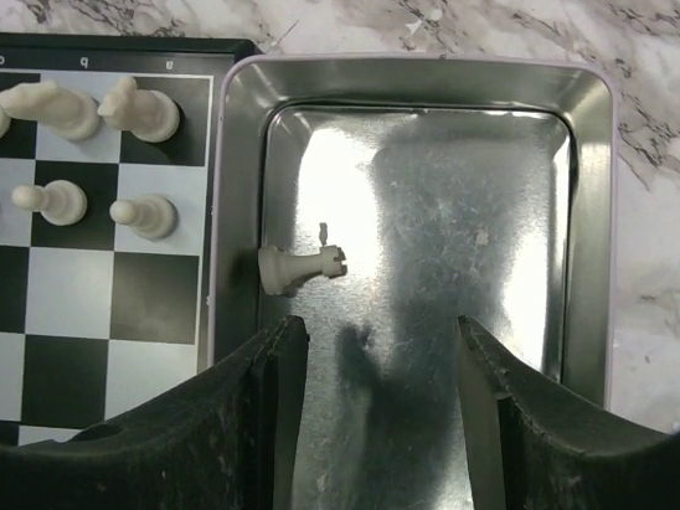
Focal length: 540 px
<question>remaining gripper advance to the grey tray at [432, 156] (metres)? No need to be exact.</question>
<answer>0.08m</answer>
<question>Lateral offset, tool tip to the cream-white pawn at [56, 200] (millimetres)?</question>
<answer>left 112mm</answer>
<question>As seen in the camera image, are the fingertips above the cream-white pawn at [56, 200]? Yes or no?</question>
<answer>no</answer>
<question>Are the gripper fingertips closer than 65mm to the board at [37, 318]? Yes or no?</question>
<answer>no</answer>
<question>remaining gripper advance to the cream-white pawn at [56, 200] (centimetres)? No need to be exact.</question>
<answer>5cm</answer>
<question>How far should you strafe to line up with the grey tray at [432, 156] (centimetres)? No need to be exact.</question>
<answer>right 2cm</answer>
